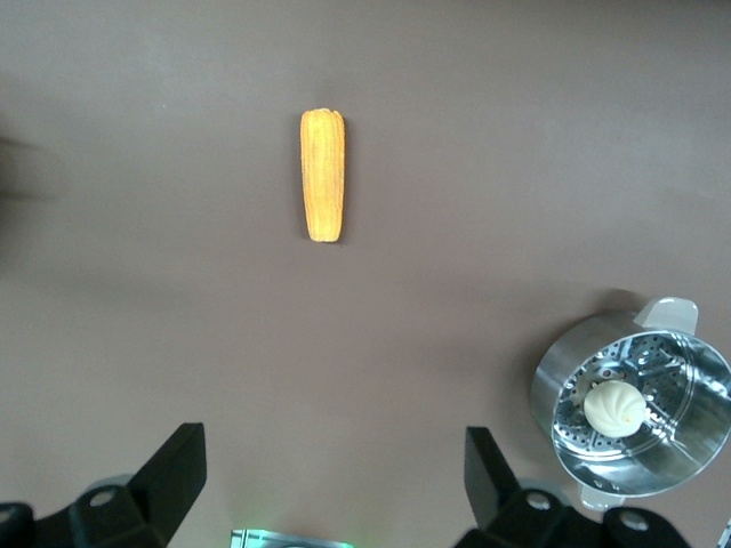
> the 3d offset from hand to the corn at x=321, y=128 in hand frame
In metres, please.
Left 0.039m, then up 0.186m, then forward 0.357m.
